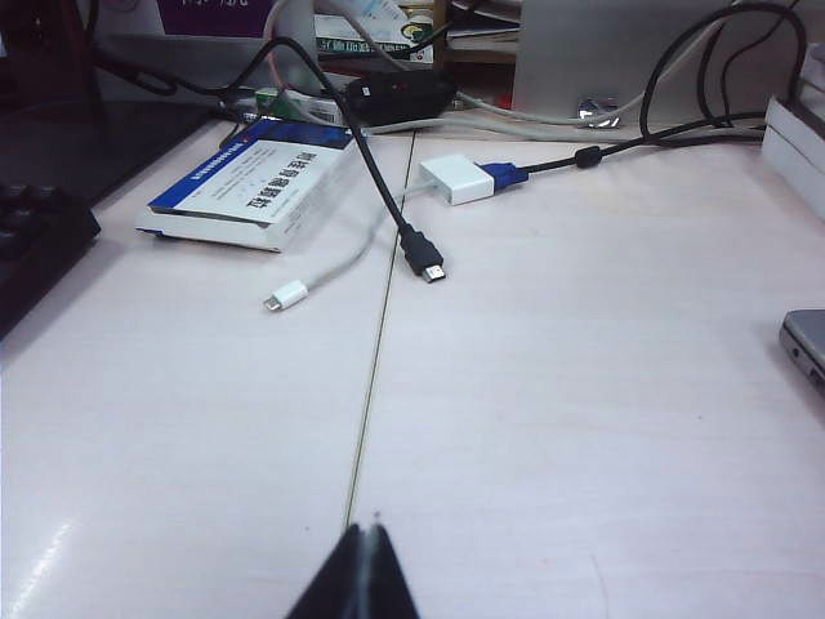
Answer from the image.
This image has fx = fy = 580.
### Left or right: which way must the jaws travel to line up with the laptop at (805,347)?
right

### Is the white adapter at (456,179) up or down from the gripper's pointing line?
down

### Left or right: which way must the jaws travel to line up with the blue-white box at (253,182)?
left

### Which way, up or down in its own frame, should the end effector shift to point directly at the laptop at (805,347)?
down

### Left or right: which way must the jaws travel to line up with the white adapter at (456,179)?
right

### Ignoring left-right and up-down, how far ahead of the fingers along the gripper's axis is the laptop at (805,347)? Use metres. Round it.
0.19 m

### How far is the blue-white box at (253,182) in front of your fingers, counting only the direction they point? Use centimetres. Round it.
36 cm

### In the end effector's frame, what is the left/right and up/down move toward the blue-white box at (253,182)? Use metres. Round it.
0.12 m to the left, 0.05 m down

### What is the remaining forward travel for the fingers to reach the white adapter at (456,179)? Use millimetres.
390 mm

